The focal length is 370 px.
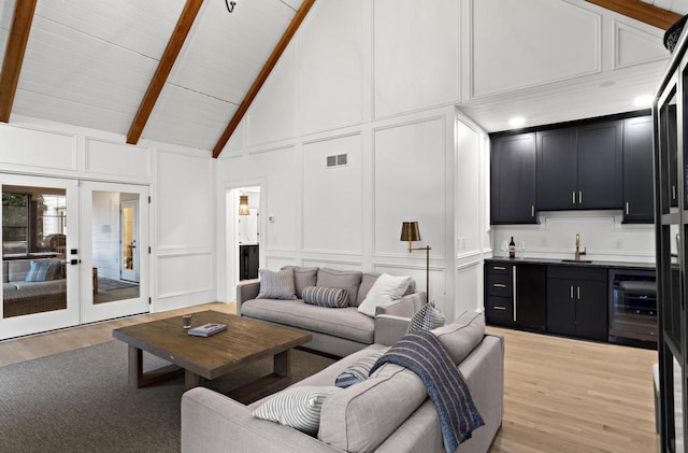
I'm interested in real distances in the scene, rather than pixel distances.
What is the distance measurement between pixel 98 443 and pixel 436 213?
12.0 feet

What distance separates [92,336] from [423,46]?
17.9ft

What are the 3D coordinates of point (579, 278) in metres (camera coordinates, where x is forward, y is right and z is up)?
(4.43, 2.85, -0.62)

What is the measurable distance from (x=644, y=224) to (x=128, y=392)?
5835 millimetres

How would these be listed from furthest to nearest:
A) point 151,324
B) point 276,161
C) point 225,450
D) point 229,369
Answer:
point 276,161, point 151,324, point 229,369, point 225,450

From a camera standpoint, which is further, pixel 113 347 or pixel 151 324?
pixel 113 347

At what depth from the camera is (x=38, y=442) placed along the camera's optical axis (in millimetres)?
2350

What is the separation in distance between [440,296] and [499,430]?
1912mm

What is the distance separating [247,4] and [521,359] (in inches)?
215

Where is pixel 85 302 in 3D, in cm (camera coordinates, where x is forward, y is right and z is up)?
(521, -366, -108)

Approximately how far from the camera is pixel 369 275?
4.47 metres

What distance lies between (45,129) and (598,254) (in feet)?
24.4

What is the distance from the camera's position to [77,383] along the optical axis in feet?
10.6

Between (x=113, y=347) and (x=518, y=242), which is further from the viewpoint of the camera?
(x=518, y=242)

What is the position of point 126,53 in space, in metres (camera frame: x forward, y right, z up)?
(4.65, -2.75, 2.19)

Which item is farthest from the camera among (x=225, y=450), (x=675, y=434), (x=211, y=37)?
(x=211, y=37)

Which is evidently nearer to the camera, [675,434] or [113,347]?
[675,434]

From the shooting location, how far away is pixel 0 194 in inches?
177

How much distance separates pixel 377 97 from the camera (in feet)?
15.7

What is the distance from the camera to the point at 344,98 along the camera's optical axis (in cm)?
511

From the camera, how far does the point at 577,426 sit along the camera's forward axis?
8.36 ft

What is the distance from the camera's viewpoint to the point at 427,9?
4.40m

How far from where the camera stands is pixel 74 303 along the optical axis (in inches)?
201
